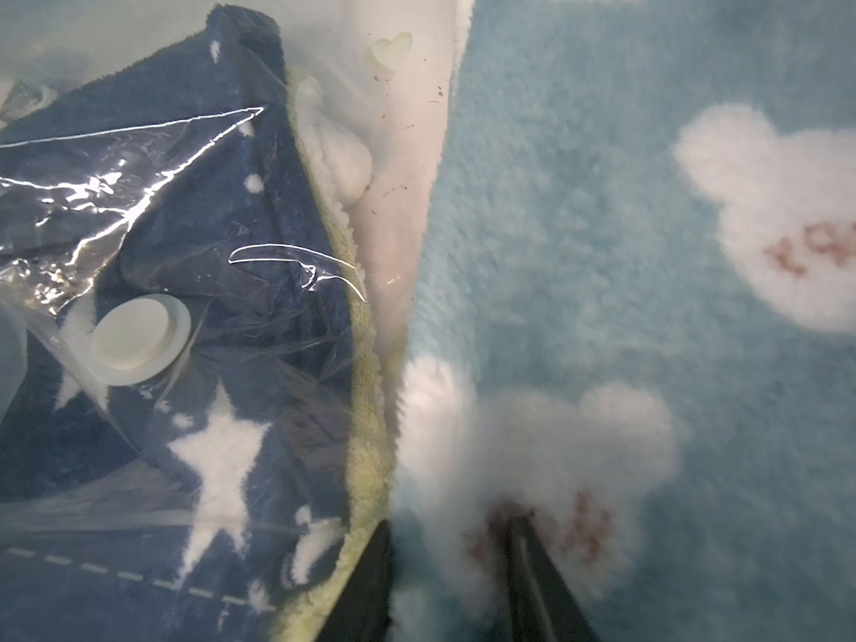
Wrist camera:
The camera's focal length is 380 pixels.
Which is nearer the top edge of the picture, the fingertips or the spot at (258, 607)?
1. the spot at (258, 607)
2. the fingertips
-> 2
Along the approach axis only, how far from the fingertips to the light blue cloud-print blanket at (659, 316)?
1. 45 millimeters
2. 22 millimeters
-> 2
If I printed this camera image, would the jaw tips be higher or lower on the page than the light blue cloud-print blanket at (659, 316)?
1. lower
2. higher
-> 1
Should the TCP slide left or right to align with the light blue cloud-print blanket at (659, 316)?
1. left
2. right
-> 2
